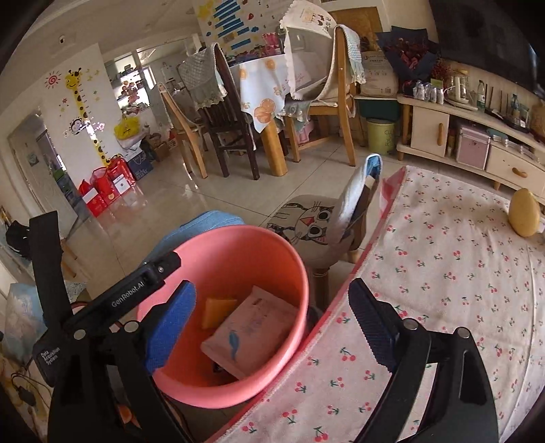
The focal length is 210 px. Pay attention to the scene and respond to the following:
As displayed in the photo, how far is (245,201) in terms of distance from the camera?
126.8cm

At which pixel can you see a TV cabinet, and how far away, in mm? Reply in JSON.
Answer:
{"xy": [430, 132], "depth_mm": 908}

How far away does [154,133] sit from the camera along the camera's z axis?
262.6cm

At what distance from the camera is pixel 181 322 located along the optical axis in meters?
0.089

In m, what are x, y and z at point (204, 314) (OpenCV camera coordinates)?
(-0.111, 0.141, 0.300)

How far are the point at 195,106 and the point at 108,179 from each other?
5.935 ft

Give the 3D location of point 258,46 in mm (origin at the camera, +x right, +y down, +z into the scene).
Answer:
(-109, -1268, 1083)

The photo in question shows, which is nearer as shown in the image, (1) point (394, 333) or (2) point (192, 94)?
(1) point (394, 333)

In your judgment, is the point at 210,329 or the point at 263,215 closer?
the point at 210,329

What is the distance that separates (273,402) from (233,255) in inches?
8.04

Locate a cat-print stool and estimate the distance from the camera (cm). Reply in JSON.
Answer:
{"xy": [313, 225], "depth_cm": 58.9}

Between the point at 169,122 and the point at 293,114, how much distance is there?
0.931 m

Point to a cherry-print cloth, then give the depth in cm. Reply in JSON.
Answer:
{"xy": [443, 279], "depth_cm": 19.1}

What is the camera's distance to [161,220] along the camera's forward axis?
142.4 cm

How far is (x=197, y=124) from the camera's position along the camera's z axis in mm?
1430

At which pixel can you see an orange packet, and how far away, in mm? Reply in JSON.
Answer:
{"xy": [218, 310], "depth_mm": 307}

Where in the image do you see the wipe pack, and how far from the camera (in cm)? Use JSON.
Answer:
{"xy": [249, 334], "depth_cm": 26.3}

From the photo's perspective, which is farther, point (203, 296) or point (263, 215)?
point (263, 215)

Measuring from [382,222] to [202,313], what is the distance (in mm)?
317

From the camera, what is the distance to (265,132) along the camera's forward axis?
117.0 centimetres

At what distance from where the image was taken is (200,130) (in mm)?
1439

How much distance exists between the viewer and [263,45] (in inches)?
41.95
